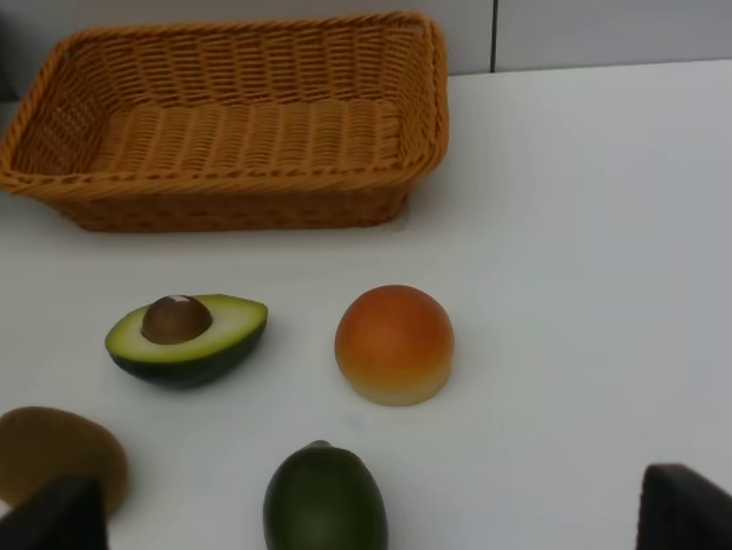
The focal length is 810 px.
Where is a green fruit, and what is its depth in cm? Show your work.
Location: (327, 521)
Edges: (264, 524), (386, 524)
Size in pixels = 386 - 264 = 122 px
True size ~ 5.4 cm
Distance from the camera = focal length * true size / size in pixels = 810 * 5.4 / 122 = 35.9 cm
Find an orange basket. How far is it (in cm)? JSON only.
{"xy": [228, 126], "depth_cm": 66.0}
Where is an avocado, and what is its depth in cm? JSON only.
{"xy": [189, 337], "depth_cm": 44.9}
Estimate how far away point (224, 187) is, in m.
0.497
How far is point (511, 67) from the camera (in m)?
0.690
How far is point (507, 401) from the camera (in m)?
0.457
